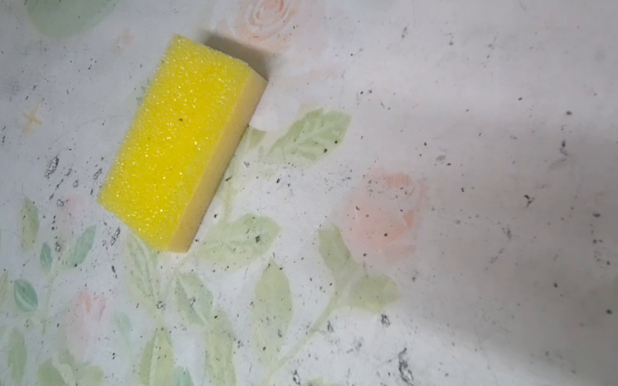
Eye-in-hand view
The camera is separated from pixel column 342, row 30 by 231 millimeters.
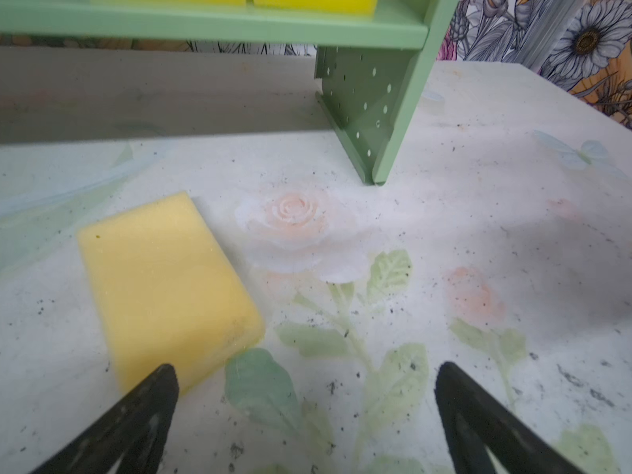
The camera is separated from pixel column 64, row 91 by 286 millimeters.
